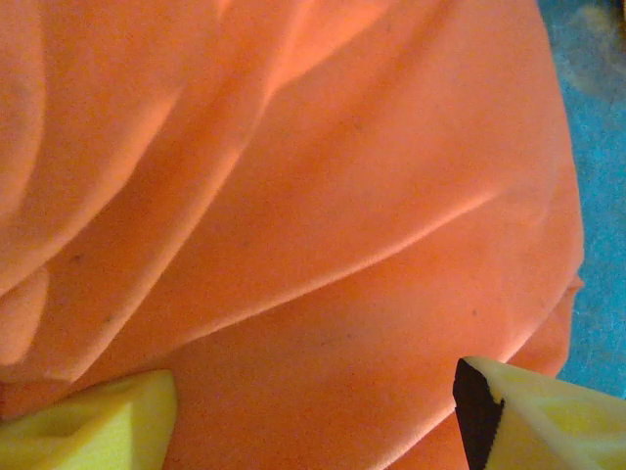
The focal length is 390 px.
Which is farther out, the point at x=69, y=412 or the point at x=598, y=138?
Measured from the camera, the farther of the point at x=69, y=412 and the point at x=598, y=138 is the point at x=598, y=138.
Does the point at x=128, y=336 sit beyond the 150mm mark from the camera? (Y/N)
N
From this vantage point, how far off is the point at x=616, y=253?
The z-distance from the camera to the point at x=616, y=253 is 344mm.
Estimate depth: the point at x=587, y=219.
The depth at the point at x=587, y=219 is 302mm.
depth from camera for the point at x=282, y=158
The point at x=282, y=158 appears at a camera distance of 102mm.
Please determine how far apart the point at x=616, y=253 and the point at x=69, y=412 are.
A straight line from the point at x=616, y=253 to the point at x=69, y=412 would be 424mm long.
